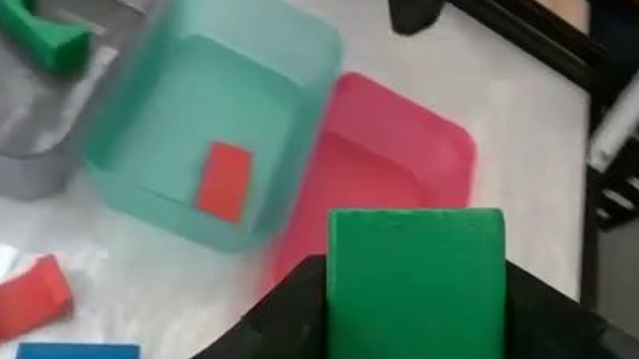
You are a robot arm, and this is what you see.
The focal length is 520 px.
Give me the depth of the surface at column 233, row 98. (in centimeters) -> 41.6 cm
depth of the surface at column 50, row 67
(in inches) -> 14.2 in
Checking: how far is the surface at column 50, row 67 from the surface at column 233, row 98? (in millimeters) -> 129 mm
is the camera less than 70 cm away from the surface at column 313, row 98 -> yes
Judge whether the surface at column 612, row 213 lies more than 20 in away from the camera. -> yes
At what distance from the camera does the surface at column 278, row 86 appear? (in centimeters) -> 43.5 cm
